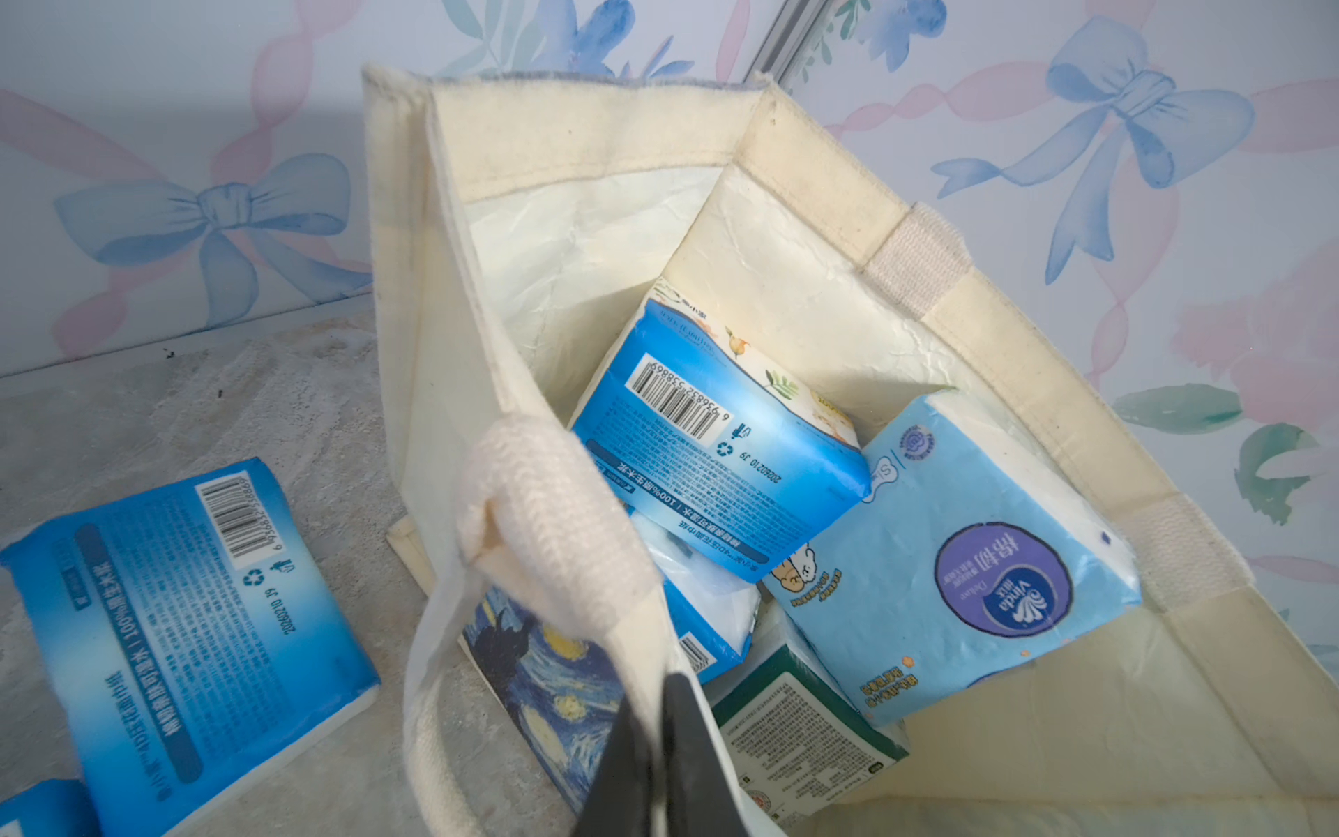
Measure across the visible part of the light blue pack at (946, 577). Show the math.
True span ≈ 14.0 cm
Opposite edges: (837, 680), (1057, 474)
Span in pixels = sqrt((1057 - 837)^2 + (680 - 474)^2) = 301 px
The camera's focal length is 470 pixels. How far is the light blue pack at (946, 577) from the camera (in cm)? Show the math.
Distance = focal length * true span / span in pixels = 470 * 14.0 / 301 = 21.9 cm
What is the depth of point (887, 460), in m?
0.23
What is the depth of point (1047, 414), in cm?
22.6
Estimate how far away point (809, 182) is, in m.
0.20
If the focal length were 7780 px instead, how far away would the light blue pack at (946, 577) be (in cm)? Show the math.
Distance = focal length * true span / span in pixels = 7780 * 14.0 / 301 = 361.9 cm
